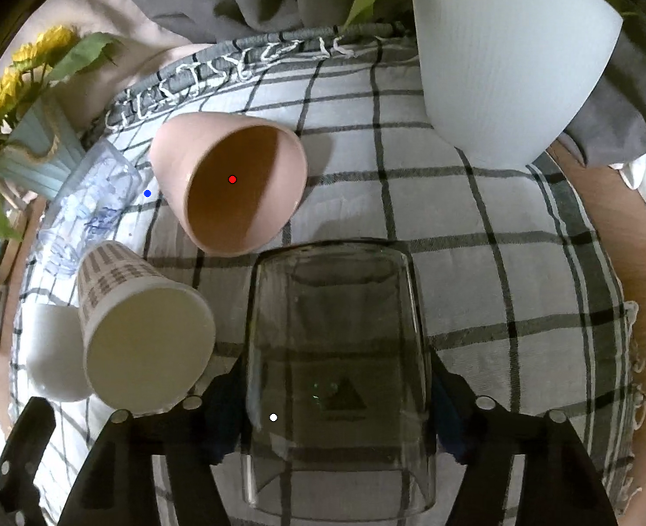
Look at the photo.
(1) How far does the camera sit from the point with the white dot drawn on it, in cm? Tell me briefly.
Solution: Maybe 7.8 cm.
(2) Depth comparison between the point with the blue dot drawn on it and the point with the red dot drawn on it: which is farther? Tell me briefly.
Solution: The point with the blue dot drawn on it, I'd say.
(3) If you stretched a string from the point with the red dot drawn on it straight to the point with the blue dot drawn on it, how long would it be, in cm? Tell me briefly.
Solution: Close to 11.1 cm.
